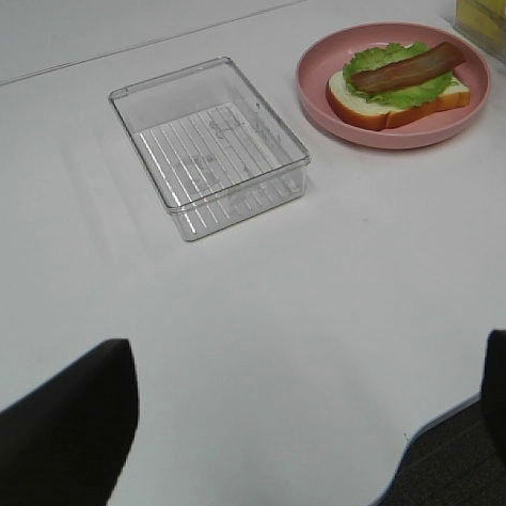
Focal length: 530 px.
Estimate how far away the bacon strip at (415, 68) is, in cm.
59.8
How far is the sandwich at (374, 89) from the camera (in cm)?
56.8
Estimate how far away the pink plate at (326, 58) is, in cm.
56.6
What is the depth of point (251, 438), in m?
0.35
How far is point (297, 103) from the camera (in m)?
0.59
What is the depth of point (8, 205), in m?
0.50
